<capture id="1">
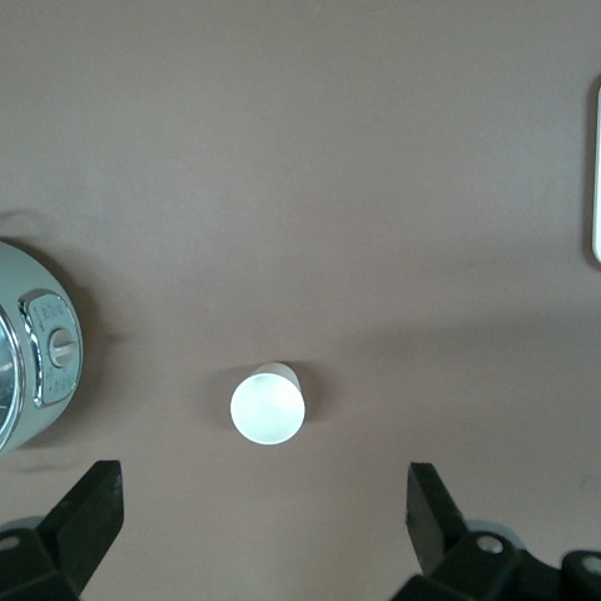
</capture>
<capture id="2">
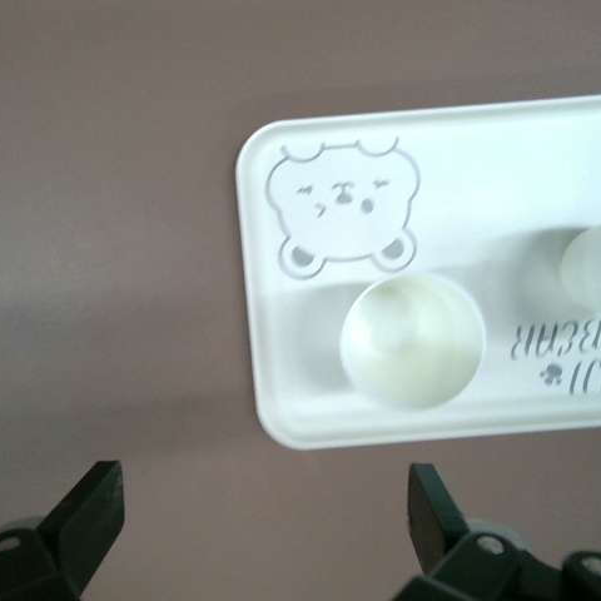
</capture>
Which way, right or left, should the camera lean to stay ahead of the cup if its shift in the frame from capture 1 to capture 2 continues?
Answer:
right
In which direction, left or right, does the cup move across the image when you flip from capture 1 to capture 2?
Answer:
right
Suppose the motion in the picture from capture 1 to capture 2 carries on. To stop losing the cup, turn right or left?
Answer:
right
